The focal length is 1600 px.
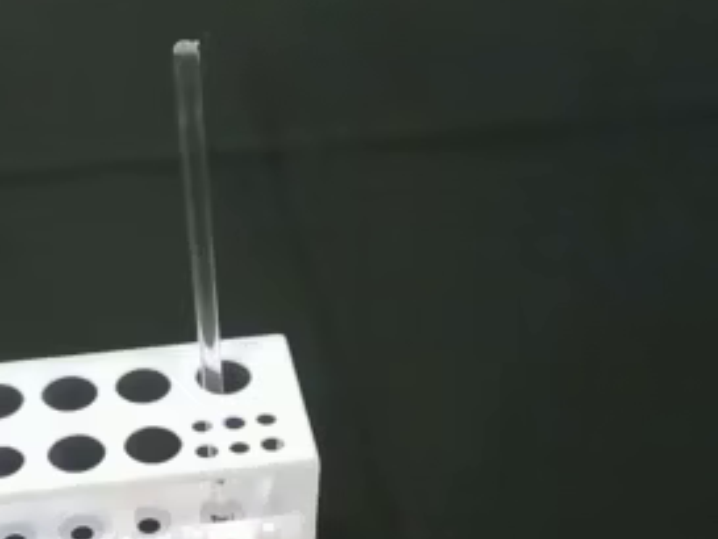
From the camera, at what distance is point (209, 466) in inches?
22.84

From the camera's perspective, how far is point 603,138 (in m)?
0.915

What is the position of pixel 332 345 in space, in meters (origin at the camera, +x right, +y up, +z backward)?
(-0.012, -0.036, -0.770)

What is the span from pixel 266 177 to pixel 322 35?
0.149m

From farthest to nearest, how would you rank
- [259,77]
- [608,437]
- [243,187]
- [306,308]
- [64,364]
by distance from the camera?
[259,77] > [243,187] > [306,308] > [608,437] > [64,364]

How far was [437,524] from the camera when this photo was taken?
26.97 inches

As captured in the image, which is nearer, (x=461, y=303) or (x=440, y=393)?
(x=440, y=393)

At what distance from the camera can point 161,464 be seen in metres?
0.579

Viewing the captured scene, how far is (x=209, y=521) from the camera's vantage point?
1.966 feet

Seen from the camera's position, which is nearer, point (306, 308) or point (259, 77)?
point (306, 308)

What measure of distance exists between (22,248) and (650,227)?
0.325 metres

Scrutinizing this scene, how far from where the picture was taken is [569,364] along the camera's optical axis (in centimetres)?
77.0

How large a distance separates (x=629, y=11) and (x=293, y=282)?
334 millimetres

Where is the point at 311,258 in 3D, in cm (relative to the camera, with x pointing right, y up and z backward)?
(-2.4, 0.5, -82.0)

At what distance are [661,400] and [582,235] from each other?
0.125 metres

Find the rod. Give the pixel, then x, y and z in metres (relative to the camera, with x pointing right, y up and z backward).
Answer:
(201, 235), at (-0.055, 0.012, -0.557)

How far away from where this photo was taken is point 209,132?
901 millimetres

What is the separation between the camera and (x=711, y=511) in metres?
0.702
